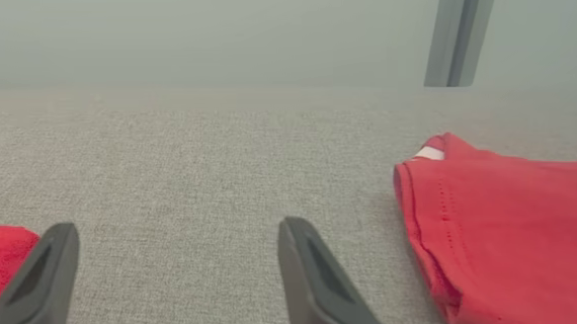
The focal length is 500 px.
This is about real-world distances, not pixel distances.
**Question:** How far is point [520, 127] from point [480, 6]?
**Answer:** 401 mm

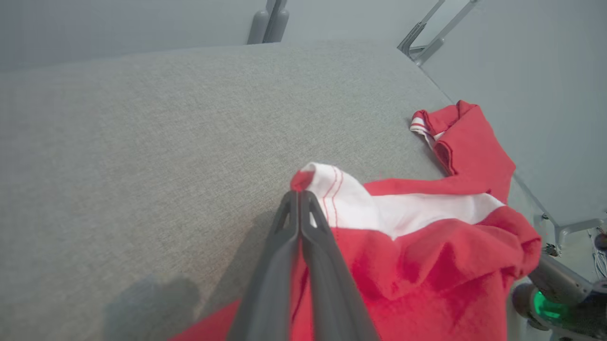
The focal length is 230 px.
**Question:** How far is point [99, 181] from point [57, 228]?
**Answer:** 32 mm

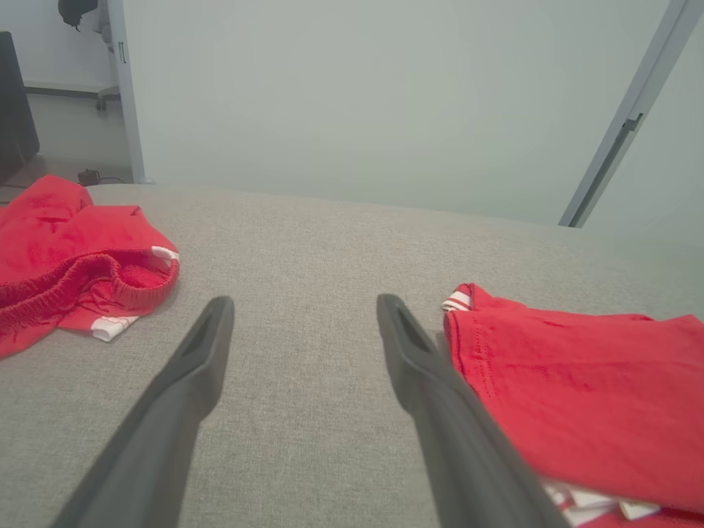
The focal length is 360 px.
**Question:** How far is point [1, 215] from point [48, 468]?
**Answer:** 265 mm

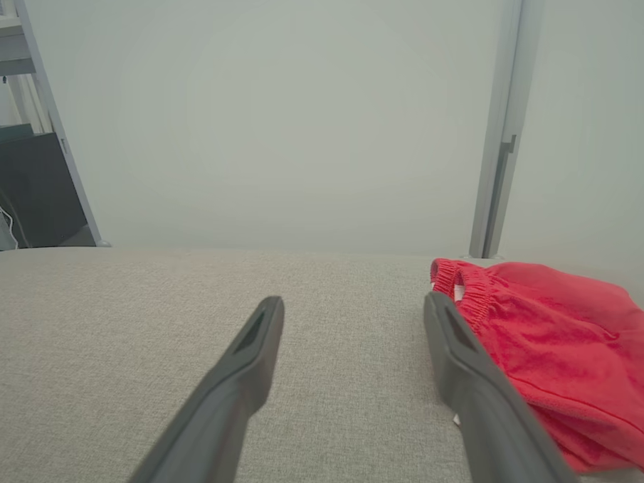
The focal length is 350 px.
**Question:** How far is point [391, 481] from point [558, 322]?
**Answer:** 159 mm

